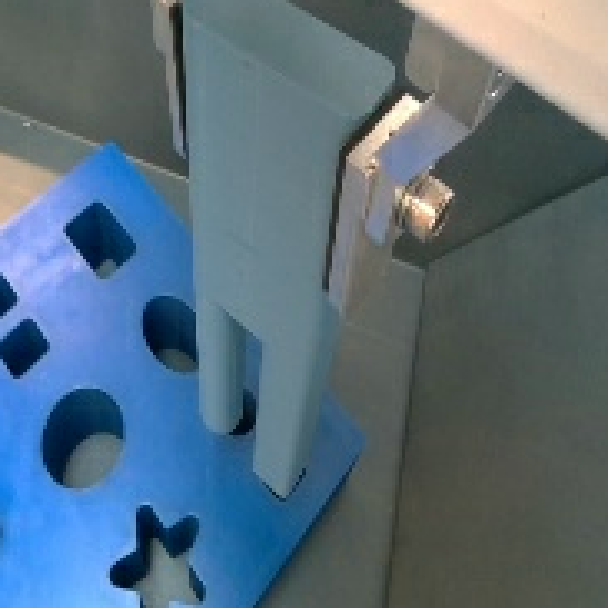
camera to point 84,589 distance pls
Roughly 9.2 inches
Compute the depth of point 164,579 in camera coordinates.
Roughly 11.3 inches
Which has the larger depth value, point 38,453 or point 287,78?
Point 38,453
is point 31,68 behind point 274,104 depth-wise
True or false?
True
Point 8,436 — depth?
Roughly 10.1 inches
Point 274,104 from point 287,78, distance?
Roughly 0.3 inches
